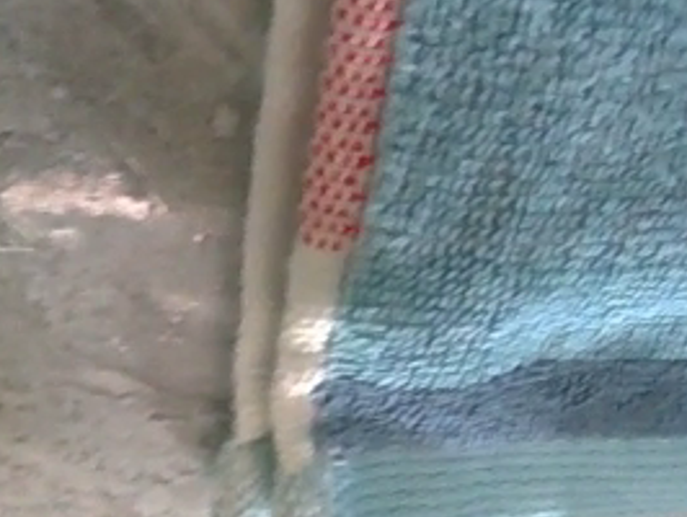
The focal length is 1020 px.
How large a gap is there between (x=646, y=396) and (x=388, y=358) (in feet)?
0.12

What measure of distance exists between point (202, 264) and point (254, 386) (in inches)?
0.67

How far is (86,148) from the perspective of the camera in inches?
3.41

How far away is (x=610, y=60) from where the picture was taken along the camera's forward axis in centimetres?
9.3

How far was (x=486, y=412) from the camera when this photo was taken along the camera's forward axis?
0.12 m

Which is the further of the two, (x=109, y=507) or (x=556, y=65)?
(x=109, y=507)

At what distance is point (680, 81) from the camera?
0.317 ft

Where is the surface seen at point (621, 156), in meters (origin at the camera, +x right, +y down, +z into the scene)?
(0.026, -0.010, 0.098)

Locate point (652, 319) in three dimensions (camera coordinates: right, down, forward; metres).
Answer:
(0.033, 0.007, 0.112)

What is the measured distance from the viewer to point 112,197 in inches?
3.55

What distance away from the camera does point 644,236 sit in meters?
0.10

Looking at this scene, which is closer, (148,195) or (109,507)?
(148,195)

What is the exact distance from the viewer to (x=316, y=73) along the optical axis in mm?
90

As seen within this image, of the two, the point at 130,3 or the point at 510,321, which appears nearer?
the point at 130,3

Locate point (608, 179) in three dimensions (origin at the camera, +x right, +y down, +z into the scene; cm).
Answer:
(2.5, -0.8, 9.9)

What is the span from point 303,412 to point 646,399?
0.139 feet

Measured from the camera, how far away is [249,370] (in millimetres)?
107

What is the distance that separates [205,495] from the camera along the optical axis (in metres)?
0.12

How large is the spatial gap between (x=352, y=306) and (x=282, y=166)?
16 mm

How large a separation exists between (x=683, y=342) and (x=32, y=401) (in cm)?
7.2

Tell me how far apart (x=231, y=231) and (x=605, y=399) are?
5.1 centimetres
